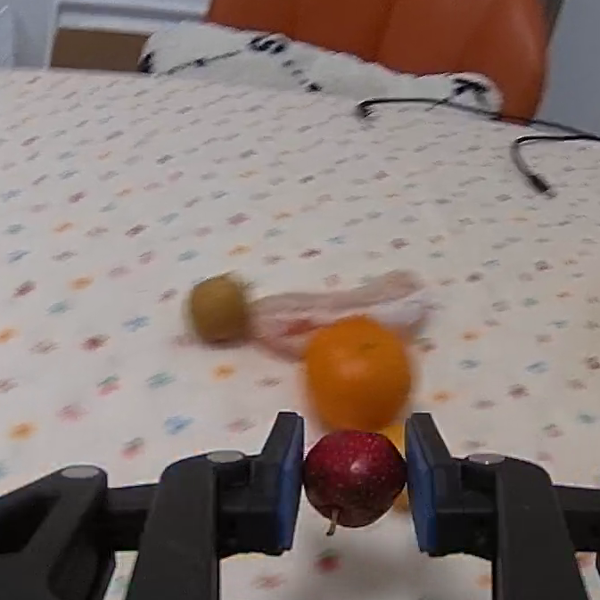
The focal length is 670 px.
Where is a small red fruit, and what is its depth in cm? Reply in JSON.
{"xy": [355, 476], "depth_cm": 12.9}
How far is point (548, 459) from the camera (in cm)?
24.5
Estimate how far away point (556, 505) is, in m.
0.088
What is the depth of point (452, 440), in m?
0.242
